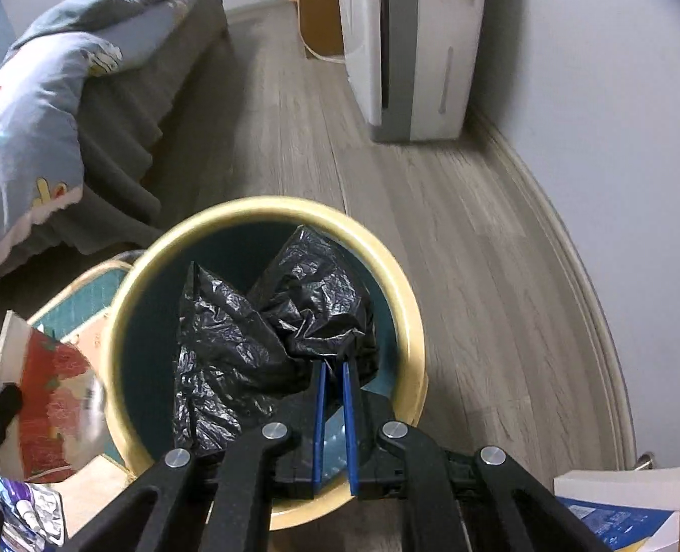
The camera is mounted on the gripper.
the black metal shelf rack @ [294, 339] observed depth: No black metal shelf rack visible.
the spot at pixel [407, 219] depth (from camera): 57.7 centimeters.
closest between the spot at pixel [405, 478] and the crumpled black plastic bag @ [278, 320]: The spot at pixel [405, 478].
